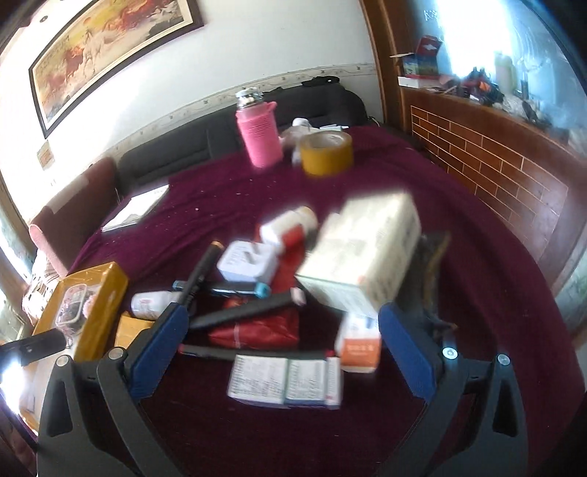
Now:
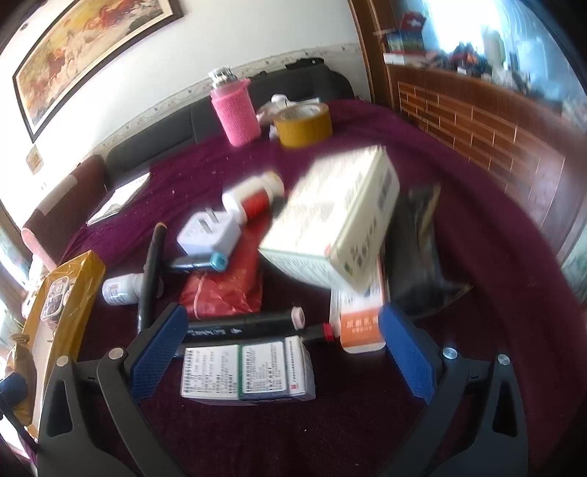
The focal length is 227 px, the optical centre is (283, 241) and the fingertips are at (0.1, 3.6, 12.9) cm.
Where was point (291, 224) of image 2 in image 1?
[327, 256]
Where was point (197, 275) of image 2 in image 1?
[237, 300]
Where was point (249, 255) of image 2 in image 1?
[287, 283]
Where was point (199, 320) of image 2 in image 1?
[240, 341]
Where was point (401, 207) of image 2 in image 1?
[418, 246]
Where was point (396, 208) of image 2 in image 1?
[414, 247]
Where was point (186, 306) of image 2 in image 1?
[226, 327]
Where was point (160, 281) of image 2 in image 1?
[193, 301]
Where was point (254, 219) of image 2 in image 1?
[290, 251]
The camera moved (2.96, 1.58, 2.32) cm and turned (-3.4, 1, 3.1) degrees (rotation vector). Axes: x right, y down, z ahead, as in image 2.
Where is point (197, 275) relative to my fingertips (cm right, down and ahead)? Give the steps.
In image 1: (237, 300)
Lens distortion: too large to triangulate
Depth: about 18.3 cm
Right of the camera: about -7.3 cm
Down from the camera: about 2.9 cm
From the fingertips = (right, down, depth) - fingertips = (-7.3, 2.9, 18.3) - (0.1, 3.6, 12.9) = (-7.4, -0.7, 5.4) cm
Is that point where the fingertips would close? no
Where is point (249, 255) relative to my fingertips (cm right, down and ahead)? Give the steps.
In image 1: (287, 283)
Lens distortion: small
Corrected for the turn = (287, 283) rotated by (3.4, -1, -3.1) degrees = (285, 269)
Parallax in x = 285 - 249 = 36 px
Pixels from centre = 285 - 283 = 2 px
Depth = (focal length * move right - pixels from centre * move ahead) / parallax = (227 * 2.96 - 2 * 2.32) / 36 = (671.92 - 4.64) / 36 = 667.28 / 36 = 18.5 cm
Right of the camera = (x - centre x) * depth / focal length = (249 - 283) * 18.5 / 227 = -2.8 cm
Down from the camera = (y - centre y) * depth / focal length = (255 - 241) * 18.5 / 227 = 1.1 cm
From the fingertips = (right, down, depth) - fingertips = (-2.8, 1.1, 18.5) - (0.1, 3.6, 12.9) = (-2.9, -2.5, 5.6) cm
Is that point where the fingertips would close? no
